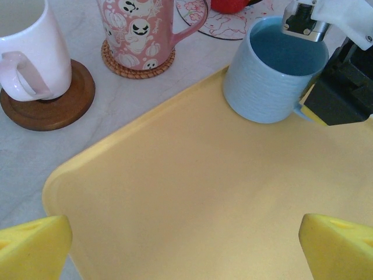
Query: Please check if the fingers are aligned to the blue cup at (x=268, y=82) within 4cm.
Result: nope
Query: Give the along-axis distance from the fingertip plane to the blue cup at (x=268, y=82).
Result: 16.2cm
